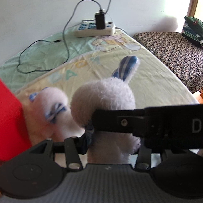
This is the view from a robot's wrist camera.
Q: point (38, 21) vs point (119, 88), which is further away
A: point (38, 21)
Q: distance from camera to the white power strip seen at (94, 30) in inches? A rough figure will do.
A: about 16 inches
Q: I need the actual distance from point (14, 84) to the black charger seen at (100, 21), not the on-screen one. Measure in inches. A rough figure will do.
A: about 15 inches
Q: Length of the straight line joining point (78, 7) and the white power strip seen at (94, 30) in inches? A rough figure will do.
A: about 8 inches
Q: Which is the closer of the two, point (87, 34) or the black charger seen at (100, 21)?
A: the black charger seen at (100, 21)
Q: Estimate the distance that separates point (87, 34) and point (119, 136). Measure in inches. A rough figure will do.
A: about 18 inches
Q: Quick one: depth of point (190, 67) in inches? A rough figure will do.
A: about 19 inches
